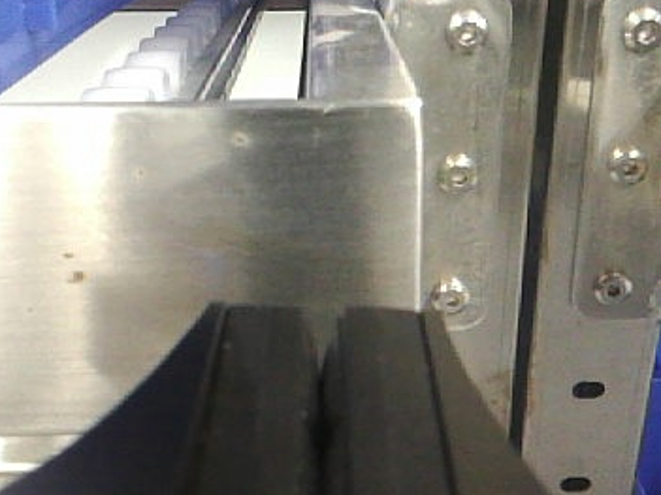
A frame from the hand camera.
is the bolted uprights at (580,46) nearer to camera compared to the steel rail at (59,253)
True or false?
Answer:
false
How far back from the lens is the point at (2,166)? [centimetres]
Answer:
approx. 17.3 cm
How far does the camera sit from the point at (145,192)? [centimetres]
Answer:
approx. 17.5 cm
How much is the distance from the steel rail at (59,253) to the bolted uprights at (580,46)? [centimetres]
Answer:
approx. 17.1 cm
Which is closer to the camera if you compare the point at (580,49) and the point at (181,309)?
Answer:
the point at (181,309)
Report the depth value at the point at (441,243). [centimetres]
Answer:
approx. 34.0 cm
